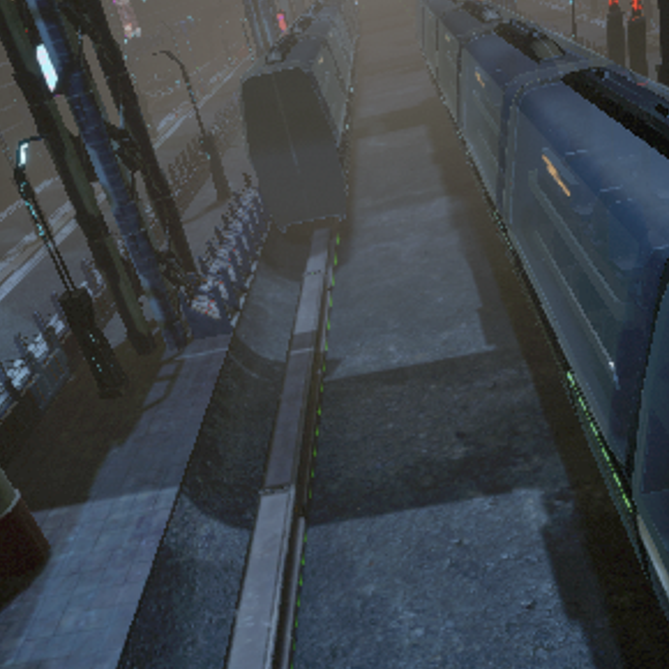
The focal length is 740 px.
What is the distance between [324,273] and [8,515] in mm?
12074

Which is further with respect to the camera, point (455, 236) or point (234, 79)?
point (234, 79)

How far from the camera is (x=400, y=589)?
11.3 metres

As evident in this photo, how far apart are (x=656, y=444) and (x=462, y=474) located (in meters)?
6.10

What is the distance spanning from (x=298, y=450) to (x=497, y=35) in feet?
44.5

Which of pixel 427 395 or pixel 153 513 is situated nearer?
pixel 153 513

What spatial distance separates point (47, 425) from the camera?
16666 millimetres

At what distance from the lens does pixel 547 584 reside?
10607 mm

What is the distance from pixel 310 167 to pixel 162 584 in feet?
51.3

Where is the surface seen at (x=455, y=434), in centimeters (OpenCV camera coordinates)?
(246, 202, 1449)

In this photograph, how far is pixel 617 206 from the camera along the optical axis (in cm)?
901

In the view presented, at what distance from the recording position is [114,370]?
16893mm

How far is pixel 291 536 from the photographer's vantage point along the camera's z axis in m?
12.2

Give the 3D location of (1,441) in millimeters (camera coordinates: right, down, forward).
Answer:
(-6625, 2201, 15407)

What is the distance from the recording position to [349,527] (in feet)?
42.2

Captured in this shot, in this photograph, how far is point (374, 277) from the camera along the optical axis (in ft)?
73.9

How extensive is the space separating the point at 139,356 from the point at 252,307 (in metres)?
3.39

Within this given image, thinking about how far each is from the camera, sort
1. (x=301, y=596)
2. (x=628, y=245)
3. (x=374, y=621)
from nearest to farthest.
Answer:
(x=628, y=245) < (x=374, y=621) < (x=301, y=596)

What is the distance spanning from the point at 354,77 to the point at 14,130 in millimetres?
17875

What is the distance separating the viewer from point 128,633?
412 inches

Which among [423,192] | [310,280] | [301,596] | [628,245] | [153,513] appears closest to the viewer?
[628,245]

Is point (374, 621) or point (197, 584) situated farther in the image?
point (197, 584)

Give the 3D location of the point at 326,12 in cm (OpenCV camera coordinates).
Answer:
(-26, -1875, 4465)
